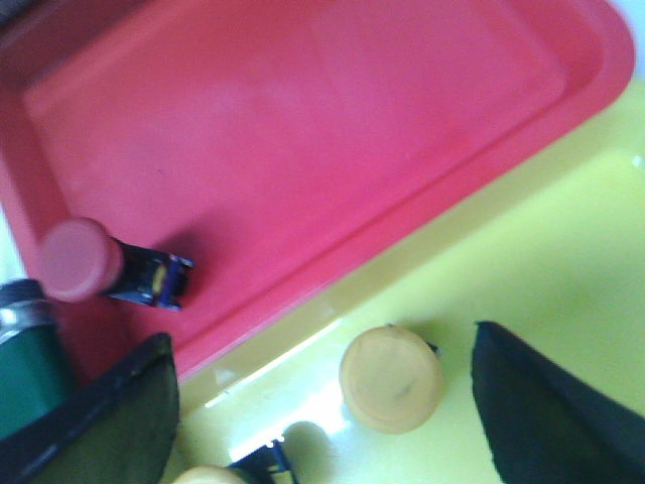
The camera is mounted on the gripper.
(1) Which side edge of the image, right or left, would the yellow tray located at (540, 254) reach first if pushed sideways along the shortest route out?
Solution: right
(2) Turning the image 90 degrees counterclockwise, in which half would the yellow tray located at (540, 254) land, top or bottom?
Solution: top
